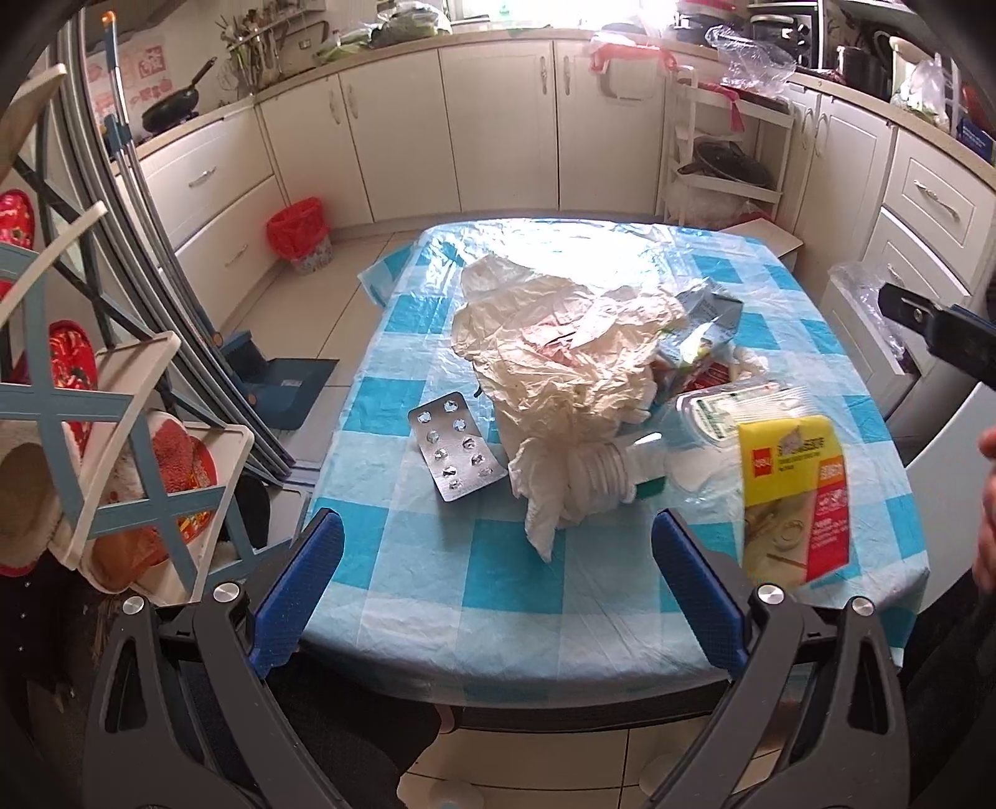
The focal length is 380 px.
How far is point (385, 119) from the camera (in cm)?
104.2
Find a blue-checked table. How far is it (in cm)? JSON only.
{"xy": [560, 579], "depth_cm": 20.0}
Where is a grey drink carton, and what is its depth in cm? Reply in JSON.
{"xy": [706, 323], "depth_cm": 27.8}
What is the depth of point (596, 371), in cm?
20.1
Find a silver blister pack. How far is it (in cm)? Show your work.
Position in the image: (457, 454)
Edge pixels: (423, 459), (480, 434)
Span in the image = √((480 − 423)² + (459 − 434)²) = 62 px
Real span ≈ 4.3 cm
Distance = focal length × real span / span in the image = 380 × 4.3 / 62 = 26.4 cm
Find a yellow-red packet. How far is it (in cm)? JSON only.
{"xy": [793, 491], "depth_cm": 16.6}
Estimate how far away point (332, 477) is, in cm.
25.2
